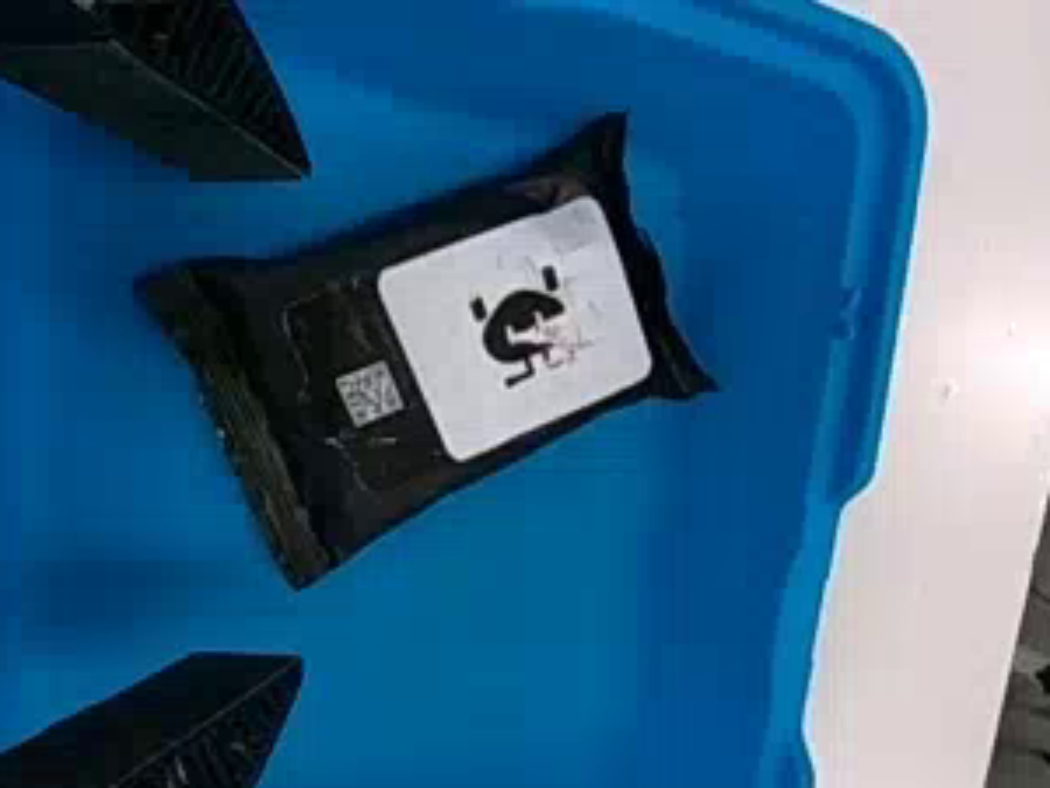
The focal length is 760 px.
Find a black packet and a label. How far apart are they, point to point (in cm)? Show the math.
Black packet: pixel (379, 348), depth ≈ 20.0 cm
Label: pixel (509, 306), depth ≈ 20.9 cm
Offset across the image ≈ 3.5 cm
Depth offset = 20.9 − 20.0 = 0.9 cm
Straight-line distance = √(offset across the image² + depth offset²) = √(3.5² + 0.9²) = 3.6 cm
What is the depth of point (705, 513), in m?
0.251
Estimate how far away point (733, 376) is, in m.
0.240
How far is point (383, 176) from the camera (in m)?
0.218
